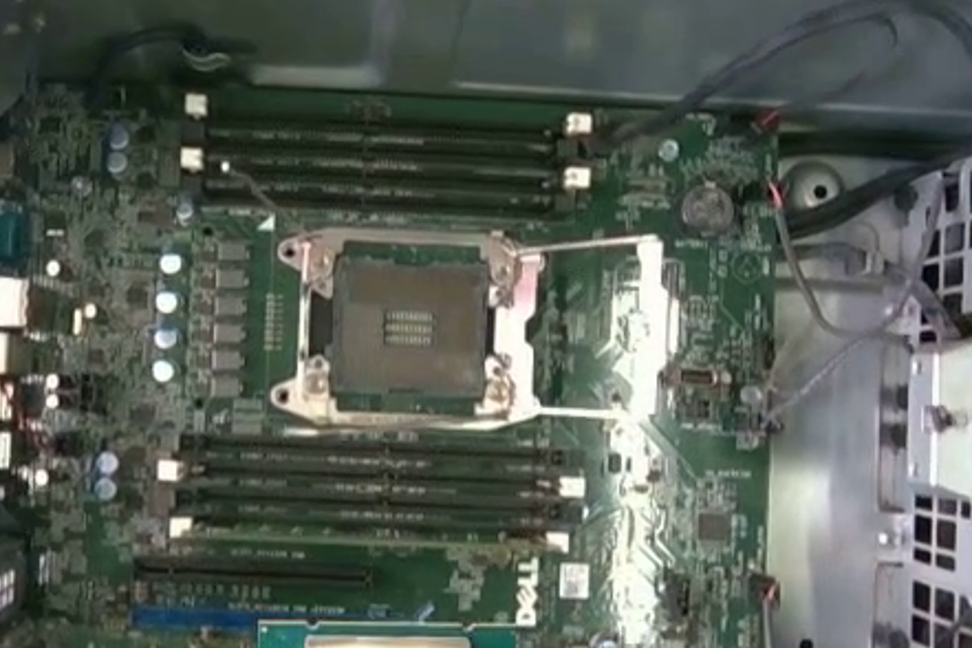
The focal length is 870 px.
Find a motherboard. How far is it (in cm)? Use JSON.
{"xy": [384, 358], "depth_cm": 33.5}
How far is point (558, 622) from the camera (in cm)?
33.6
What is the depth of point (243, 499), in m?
0.331
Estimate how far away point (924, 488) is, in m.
0.269
